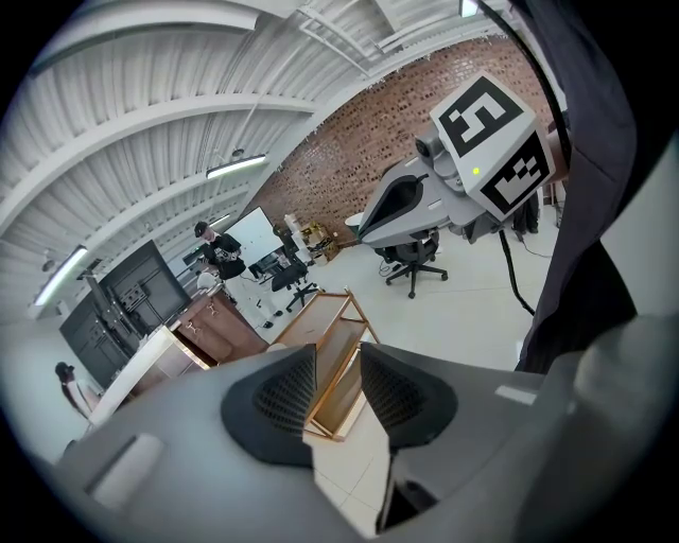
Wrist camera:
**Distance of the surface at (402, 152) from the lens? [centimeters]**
Close to 209.8 cm.

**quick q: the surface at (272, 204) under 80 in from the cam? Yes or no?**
no

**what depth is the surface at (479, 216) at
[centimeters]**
Maybe 10.0 cm.

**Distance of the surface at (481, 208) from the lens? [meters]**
It's roughly 0.095 m from the lens.

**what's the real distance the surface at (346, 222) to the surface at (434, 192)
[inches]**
About 107.7 in.

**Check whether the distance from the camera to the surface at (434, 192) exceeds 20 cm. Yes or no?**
no

